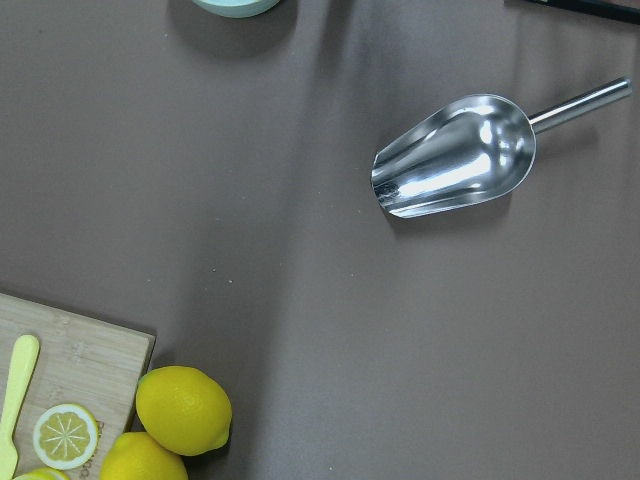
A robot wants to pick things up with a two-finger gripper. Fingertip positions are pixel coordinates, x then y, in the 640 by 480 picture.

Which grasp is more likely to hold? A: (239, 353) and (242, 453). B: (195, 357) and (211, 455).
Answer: B

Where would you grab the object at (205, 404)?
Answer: [[185, 357], [189, 456]]

